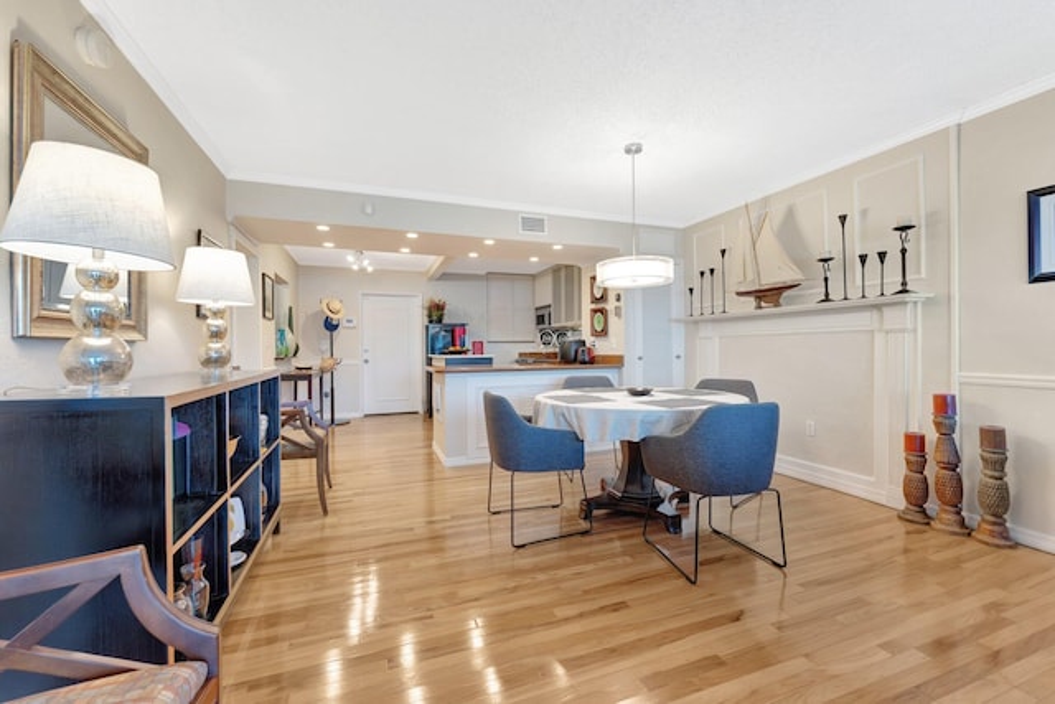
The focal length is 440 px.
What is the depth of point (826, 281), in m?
3.082
